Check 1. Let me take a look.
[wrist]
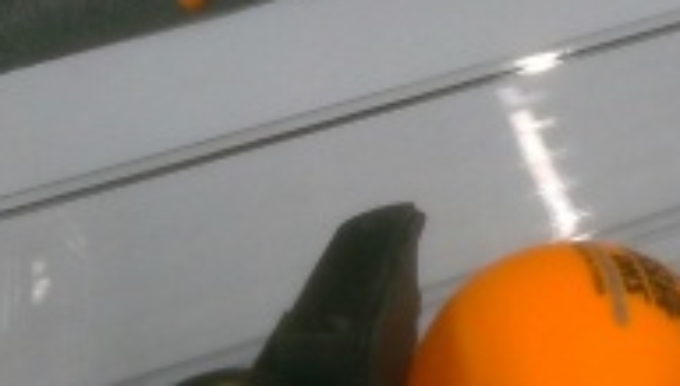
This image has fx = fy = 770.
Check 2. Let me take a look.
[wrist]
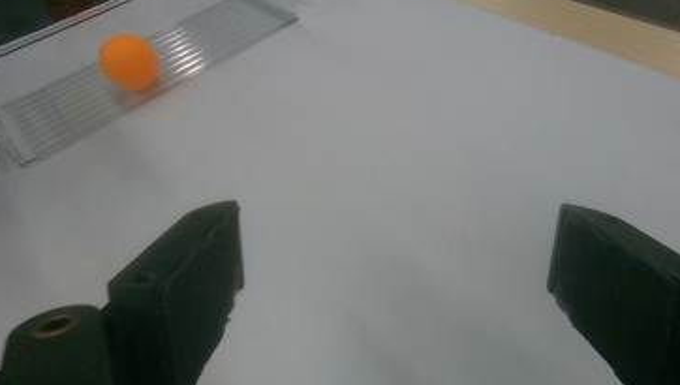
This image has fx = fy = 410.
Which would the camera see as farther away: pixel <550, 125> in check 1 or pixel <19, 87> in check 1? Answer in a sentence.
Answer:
Pixel <19, 87> in check 1 is deeper.
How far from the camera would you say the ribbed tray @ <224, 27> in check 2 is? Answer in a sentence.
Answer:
It's 14.9 inches away.
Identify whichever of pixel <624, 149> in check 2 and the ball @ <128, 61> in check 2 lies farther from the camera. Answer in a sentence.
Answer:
The ball @ <128, 61> in check 2 is deeper.
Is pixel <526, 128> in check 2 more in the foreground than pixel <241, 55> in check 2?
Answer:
Yep
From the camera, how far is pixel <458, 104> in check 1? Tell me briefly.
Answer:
Depth: 8.5 inches.
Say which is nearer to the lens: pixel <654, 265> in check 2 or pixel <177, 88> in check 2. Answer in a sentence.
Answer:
The nearer one is pixel <654, 265> in check 2.
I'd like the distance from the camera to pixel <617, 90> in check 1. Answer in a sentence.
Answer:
That's 8.2 inches.
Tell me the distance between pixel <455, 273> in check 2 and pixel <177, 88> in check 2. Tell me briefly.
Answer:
Looks like 10.2 inches.
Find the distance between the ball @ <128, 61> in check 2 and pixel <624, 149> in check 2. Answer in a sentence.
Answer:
I get 13.5 inches.
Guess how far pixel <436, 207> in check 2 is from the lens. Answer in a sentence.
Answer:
It's roughly 9.0 inches from the lens.
